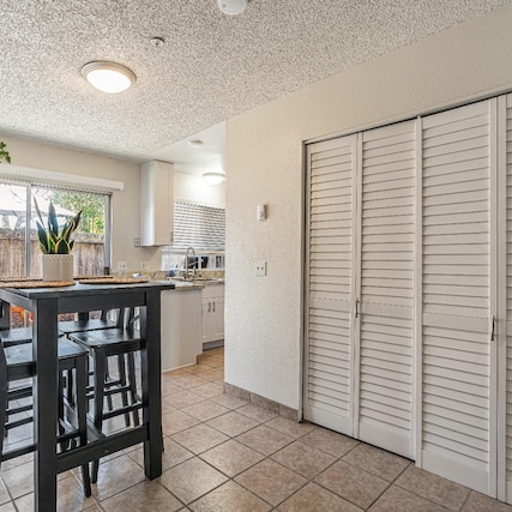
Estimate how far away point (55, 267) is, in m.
1.955
